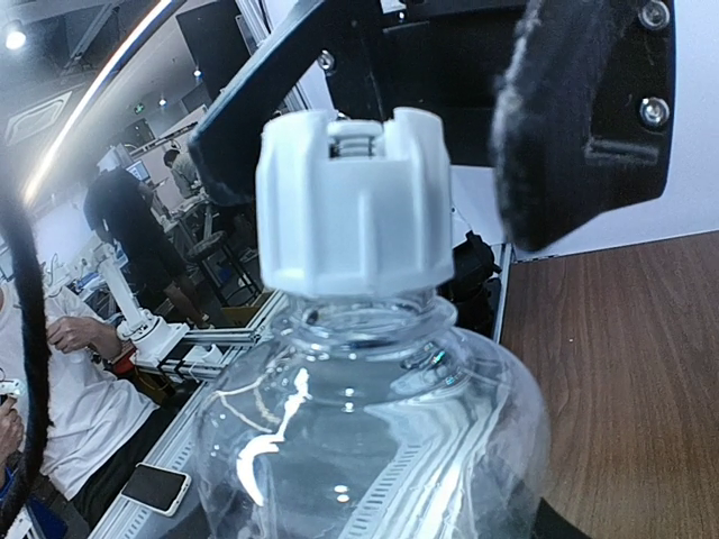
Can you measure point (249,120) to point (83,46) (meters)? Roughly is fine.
about 4.28m
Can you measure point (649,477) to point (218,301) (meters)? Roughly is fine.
about 2.81m
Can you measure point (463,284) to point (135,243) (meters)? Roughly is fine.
about 2.37m
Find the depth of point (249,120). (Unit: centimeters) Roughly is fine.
about 6cm
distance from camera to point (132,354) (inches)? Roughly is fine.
about 35in
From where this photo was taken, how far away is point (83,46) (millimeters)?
about 2573mm
